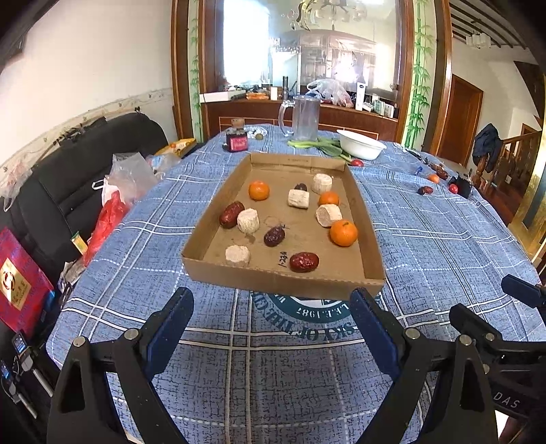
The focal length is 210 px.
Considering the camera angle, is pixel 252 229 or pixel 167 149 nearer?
pixel 252 229

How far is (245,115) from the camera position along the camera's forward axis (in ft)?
3.675

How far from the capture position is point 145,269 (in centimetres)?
21.8

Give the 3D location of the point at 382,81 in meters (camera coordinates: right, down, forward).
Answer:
(0.656, -0.888, 0.889)

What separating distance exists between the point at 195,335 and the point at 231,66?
1.592 metres

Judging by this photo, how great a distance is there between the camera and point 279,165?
42.6 cm

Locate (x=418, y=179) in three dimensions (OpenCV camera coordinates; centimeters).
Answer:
(37.8, -13.1, 43.6)

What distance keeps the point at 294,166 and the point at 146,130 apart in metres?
1.140

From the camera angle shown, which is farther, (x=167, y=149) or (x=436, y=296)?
(x=167, y=149)

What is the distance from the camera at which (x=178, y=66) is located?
104.7 centimetres

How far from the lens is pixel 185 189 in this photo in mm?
371

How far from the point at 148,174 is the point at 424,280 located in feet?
3.060

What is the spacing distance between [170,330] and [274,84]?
4.718 feet

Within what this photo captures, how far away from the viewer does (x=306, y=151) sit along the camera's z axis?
541 mm

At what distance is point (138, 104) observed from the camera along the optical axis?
3.560 feet

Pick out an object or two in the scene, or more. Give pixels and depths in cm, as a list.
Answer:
- cardboard tray [273, 278]: 18.9 cm
- tabletop [427, 260]: 24.2 cm
- red date [304, 262]: 22.0 cm
- large orange [343, 233]: 24.5 cm

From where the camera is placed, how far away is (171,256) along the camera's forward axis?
9.42 inches
